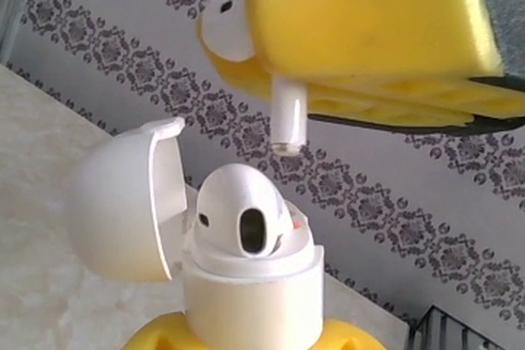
Is the earbud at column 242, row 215 skinnier than 0.03 m?
Yes.
Consider the lid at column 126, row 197. Is the earbud to its right or its left in the image?
right
